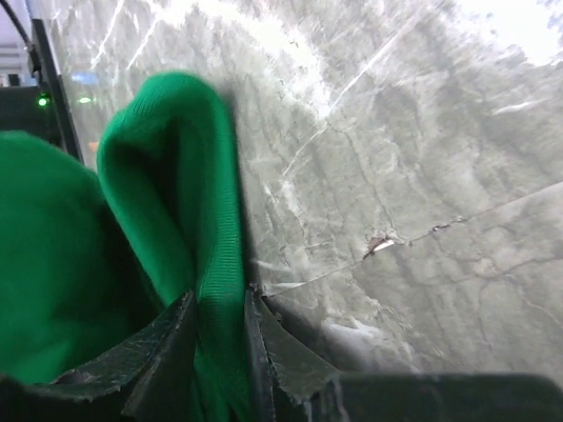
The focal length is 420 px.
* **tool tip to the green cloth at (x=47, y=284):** 0.06 m.
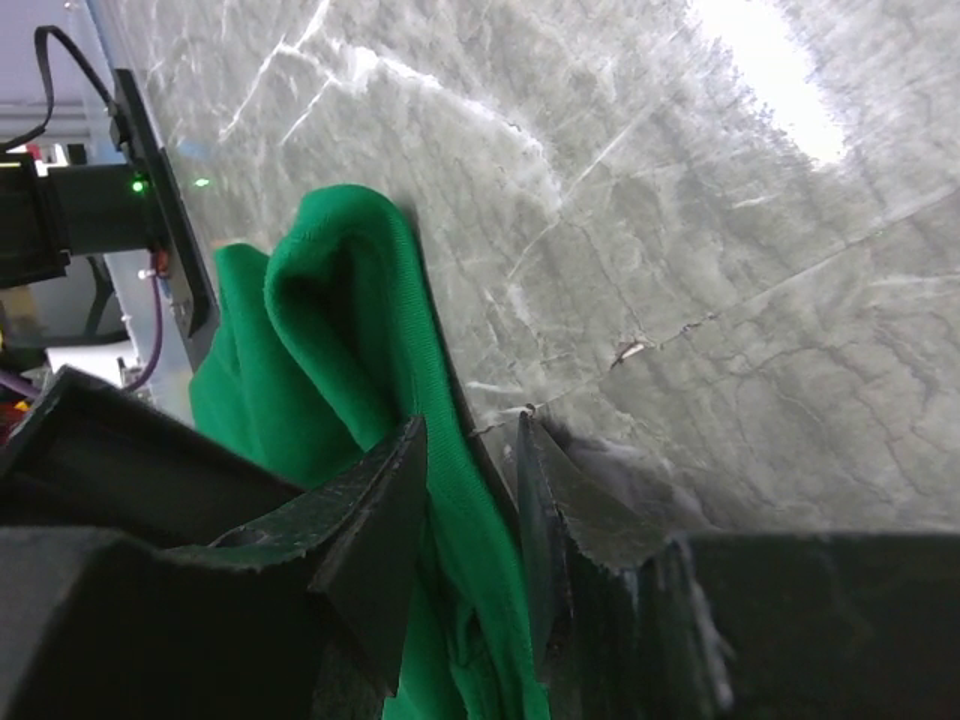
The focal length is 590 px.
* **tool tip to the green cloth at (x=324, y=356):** 0.06 m.
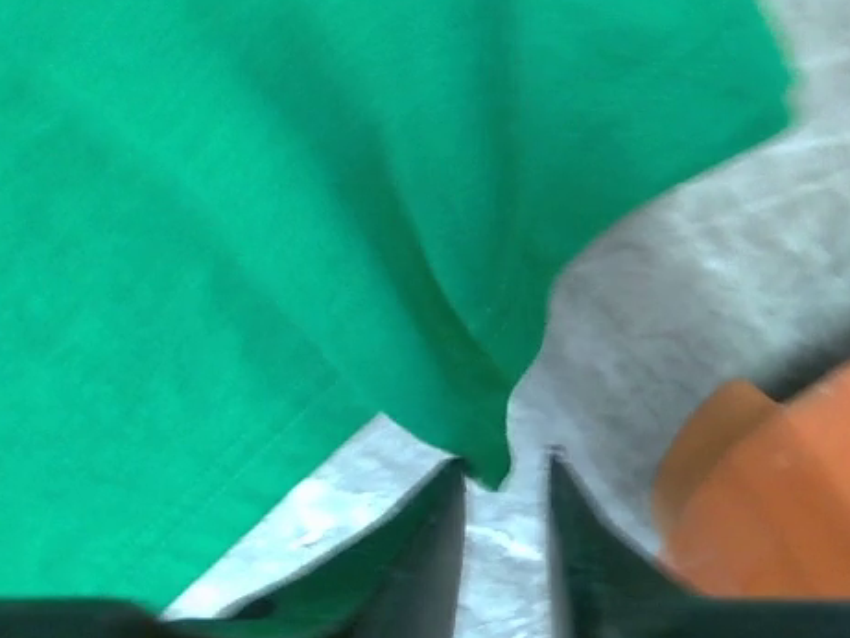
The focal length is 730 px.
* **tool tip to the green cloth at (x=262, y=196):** 0.07 m.
